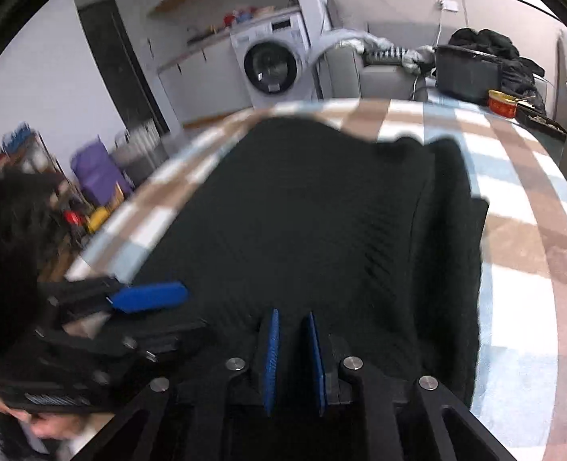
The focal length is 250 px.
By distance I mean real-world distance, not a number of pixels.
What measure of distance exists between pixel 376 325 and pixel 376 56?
1768 millimetres

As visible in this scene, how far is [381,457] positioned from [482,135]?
395 mm

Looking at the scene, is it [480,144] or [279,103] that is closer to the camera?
[480,144]

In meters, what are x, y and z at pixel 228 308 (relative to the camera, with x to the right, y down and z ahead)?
(-0.036, 0.050, 0.154)

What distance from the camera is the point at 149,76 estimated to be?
212.1cm

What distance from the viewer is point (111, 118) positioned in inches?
56.59

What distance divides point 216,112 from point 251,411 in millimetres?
2748

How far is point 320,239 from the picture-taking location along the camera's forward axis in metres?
0.175

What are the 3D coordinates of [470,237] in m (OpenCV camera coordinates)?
(0.122, 0.002, 0.129)

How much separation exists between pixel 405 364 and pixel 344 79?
5.582 ft

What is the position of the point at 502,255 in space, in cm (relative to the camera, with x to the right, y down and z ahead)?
(15.5, 1.3, 12.3)

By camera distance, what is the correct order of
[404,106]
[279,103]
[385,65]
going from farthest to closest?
[279,103]
[385,65]
[404,106]

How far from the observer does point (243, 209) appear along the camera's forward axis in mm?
217

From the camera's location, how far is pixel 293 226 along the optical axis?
7.51 inches

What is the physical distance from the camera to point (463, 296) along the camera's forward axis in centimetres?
10.8

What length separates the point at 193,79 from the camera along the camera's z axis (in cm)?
211.4

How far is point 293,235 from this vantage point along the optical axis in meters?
0.184

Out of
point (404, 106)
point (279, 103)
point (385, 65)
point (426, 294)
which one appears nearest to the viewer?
point (426, 294)

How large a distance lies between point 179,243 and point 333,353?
171 mm

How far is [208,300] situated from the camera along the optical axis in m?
0.161

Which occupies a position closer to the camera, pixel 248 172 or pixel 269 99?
pixel 248 172

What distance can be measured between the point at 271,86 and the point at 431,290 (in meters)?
2.094
